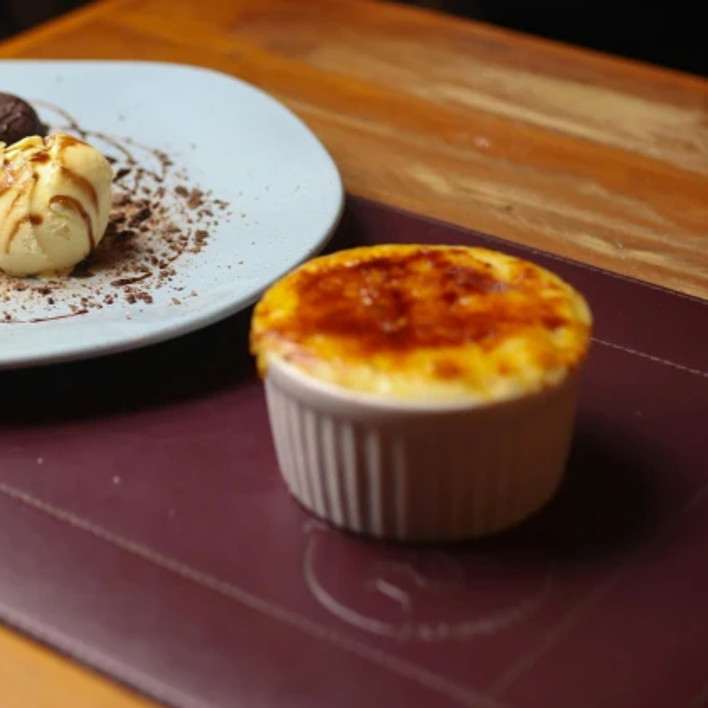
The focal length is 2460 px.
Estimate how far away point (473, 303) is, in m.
0.71
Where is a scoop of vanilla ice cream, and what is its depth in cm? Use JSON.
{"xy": [36, 204], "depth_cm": 81.1}
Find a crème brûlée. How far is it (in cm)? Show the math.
Pixel: (422, 385)
Edges: (261, 372), (574, 399)
Apparent size = √((574 - 261)² + (399 - 372)²) = 314 px
Physical size ≈ 8.8 cm
Distance = focal length · physical size / apparent size = 2460 · 8.8 / 314 = 68.9 cm
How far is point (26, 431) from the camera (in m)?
0.76
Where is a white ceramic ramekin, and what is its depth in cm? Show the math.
Pixel: (417, 456)
Edges: (276, 446), (565, 463)
Apparent size = √((565 - 276)² + (463 - 446)²) = 289 px
Physical size ≈ 8.1 cm
Distance = focal length · physical size / apparent size = 2460 · 8.1 / 289 = 68.9 cm
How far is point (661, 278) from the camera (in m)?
0.84
